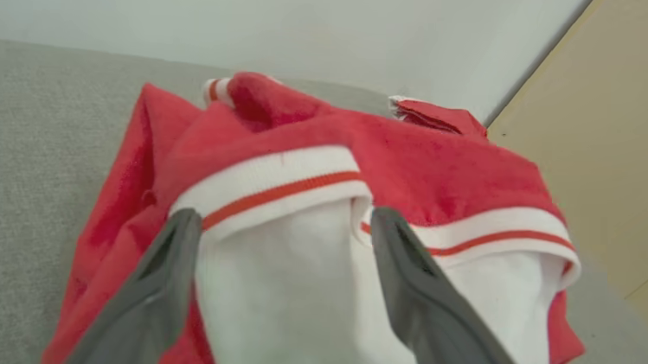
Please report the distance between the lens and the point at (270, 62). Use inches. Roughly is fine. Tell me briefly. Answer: From where the picture was taken, the point at (270, 62) is about 27 inches away.
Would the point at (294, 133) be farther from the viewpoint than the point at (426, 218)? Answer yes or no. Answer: No.
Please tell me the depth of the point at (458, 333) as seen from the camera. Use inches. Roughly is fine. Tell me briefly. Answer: Seen from the camera, the point at (458, 333) lies at a depth of 3 inches.
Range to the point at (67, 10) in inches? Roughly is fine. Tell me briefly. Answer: Measured from the camera, the point at (67, 10) is 17 inches away.
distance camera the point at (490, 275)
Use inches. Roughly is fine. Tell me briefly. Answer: The point at (490, 275) has a depth from the camera of 6 inches.
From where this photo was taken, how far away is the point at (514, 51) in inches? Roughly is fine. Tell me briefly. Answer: The distance from the camera to the point at (514, 51) is 51 inches.
